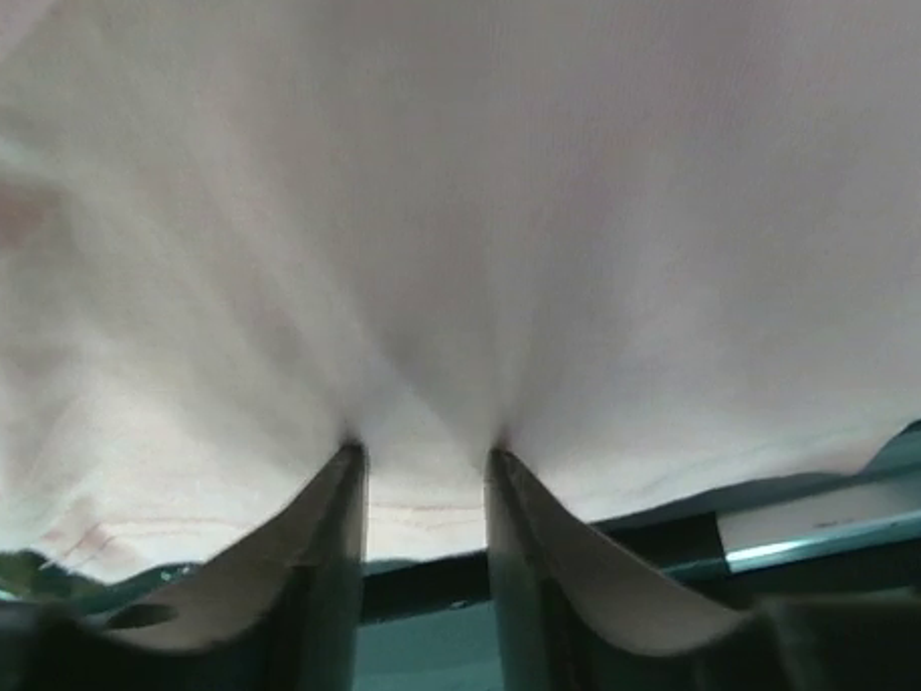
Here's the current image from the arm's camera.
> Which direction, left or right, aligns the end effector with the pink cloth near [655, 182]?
Right.
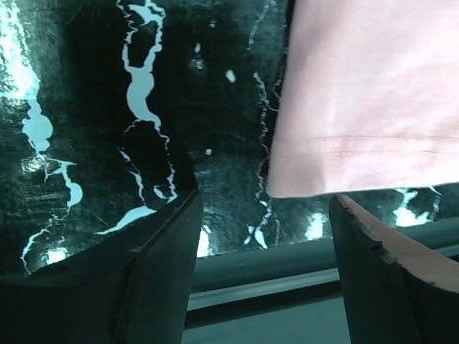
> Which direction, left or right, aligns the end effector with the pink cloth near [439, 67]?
Right.
